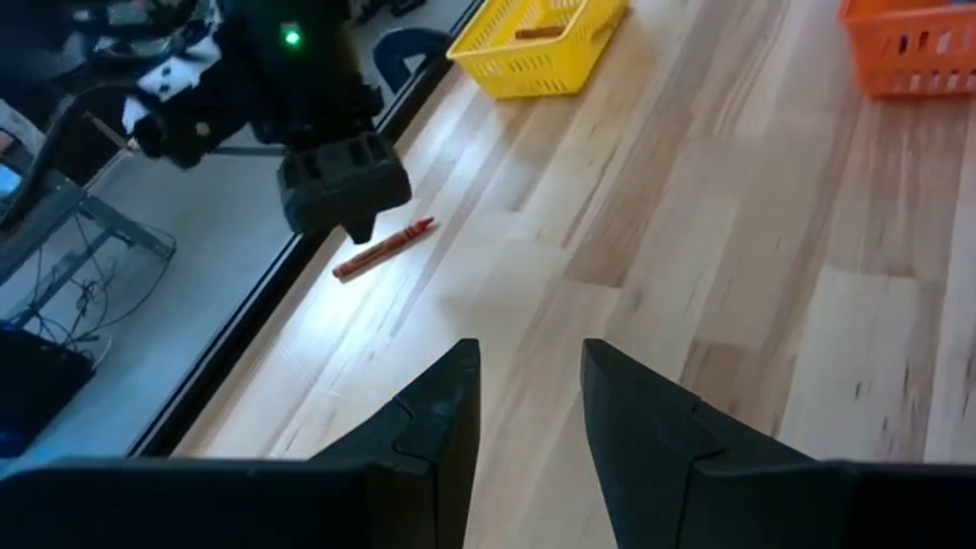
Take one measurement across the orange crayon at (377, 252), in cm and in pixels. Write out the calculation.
Real size: about 8.8 cm
Opposite edges: (336, 276), (432, 222)
Size in pixels = sqrt((432 - 336)^2 + (276 - 222)^2) = 110 px
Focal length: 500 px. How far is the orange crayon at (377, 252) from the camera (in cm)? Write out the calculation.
Distance from the camera = focal length * real size / size in pixels = 500 * 8.8 / 110 = 40.0 cm
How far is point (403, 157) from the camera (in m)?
0.46
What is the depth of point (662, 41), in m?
0.38
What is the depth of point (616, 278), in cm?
27.7
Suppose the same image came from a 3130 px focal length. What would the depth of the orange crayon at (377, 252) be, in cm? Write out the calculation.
Distance from the camera = focal length * real size / size in pixels = 3130 * 8.8 / 110 = 250.4 cm
